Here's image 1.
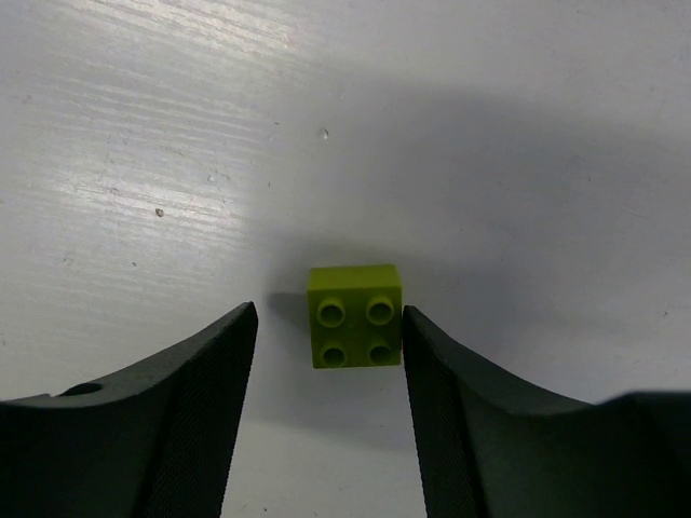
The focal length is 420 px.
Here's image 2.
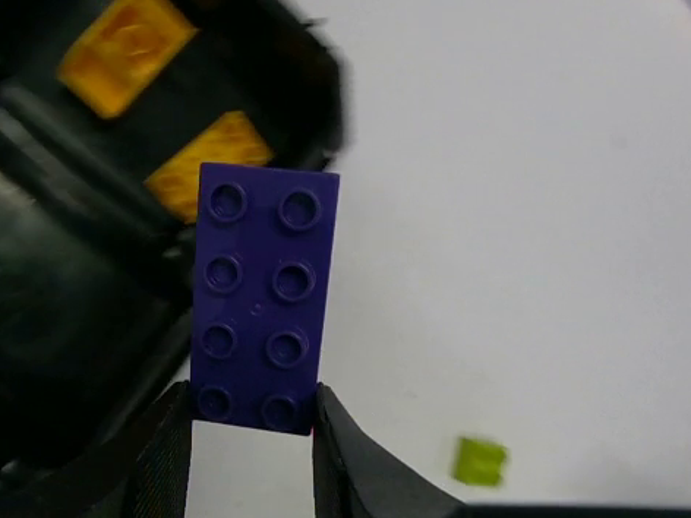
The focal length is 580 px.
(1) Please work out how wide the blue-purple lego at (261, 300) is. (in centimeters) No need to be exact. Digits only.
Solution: 3
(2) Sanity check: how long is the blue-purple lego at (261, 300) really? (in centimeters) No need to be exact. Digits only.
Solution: 6
